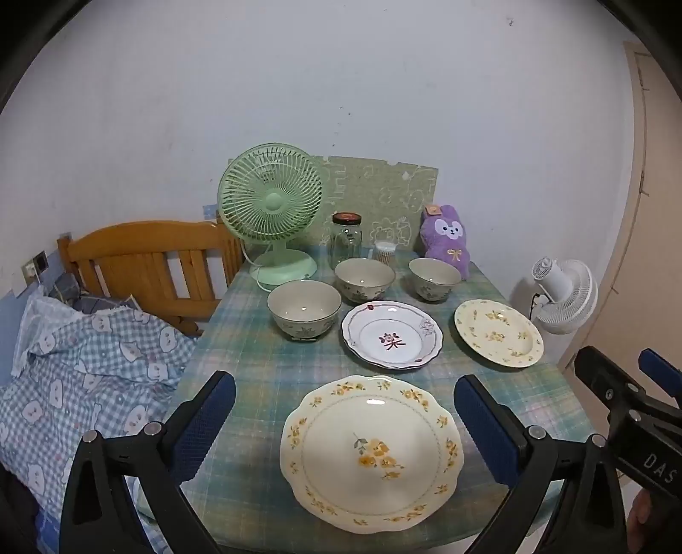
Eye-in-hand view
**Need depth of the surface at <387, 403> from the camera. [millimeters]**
about 332 millimetres

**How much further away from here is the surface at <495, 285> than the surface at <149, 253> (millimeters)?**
about 169 millimetres

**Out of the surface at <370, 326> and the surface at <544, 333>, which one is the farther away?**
the surface at <544, 333>

